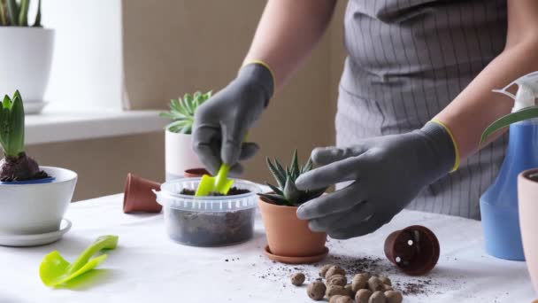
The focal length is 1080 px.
How far does the camera sit from the green plastic scoop at column 76, row 268? Give it in cm. Format: JSON
Answer:
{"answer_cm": 124}
Tell me if the clear plastic container at column 208, row 213 is beyond 90 centimeters from the camera. Format: JSON
Answer:
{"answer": true}
i need the depth for the terracotta pot at column 289, row 232
Give it in cm. Format: JSON
Answer:
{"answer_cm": 131}
I'm trying to tell which is farther from the camera, point column 357, row 33 or point column 471, row 255. Format: JSON
Answer:
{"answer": "point column 357, row 33"}
Let me know the depth of point column 29, row 221. Give it in cm. Format: JSON
Answer:
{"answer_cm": 136}
